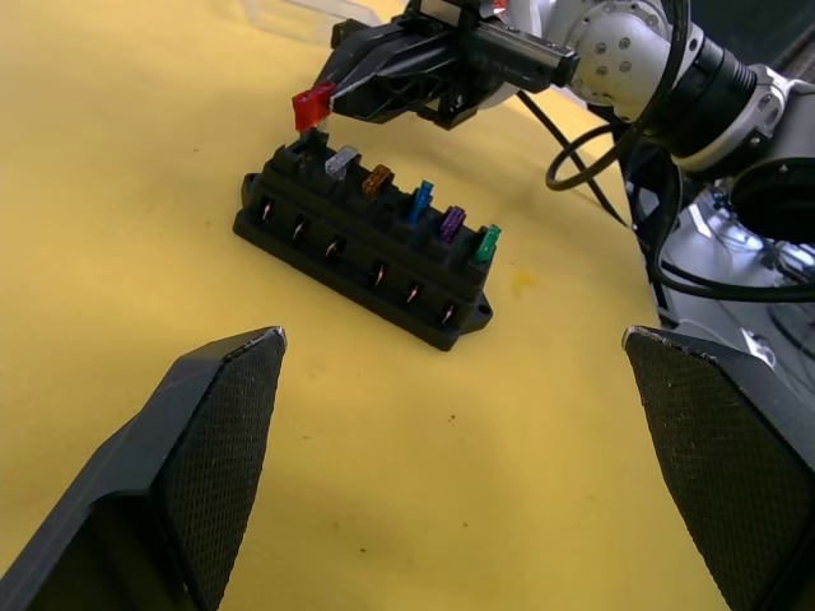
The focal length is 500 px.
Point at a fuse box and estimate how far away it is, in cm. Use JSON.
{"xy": [363, 242], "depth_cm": 18.0}
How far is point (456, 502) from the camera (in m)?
0.152
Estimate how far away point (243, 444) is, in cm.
7.9
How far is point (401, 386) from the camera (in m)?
0.178
